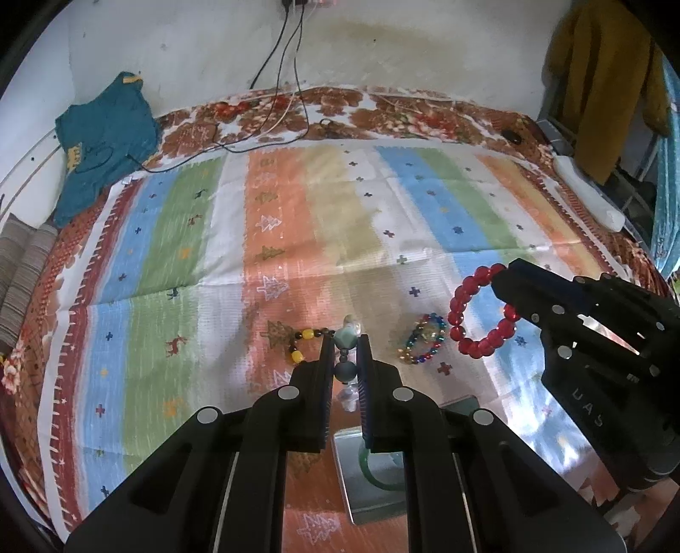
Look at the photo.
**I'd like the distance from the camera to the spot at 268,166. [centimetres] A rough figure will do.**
Somewhere near 52 centimetres.

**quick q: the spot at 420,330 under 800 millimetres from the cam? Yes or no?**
Yes

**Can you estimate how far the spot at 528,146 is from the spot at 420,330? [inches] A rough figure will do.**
I get 40 inches.

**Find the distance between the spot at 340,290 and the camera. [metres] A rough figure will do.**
The camera is 0.35 metres from the spot at 340,290.

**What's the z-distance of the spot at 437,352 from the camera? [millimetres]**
It's 310 millimetres away.

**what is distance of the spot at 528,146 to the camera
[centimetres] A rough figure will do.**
Estimated at 77 centimetres.

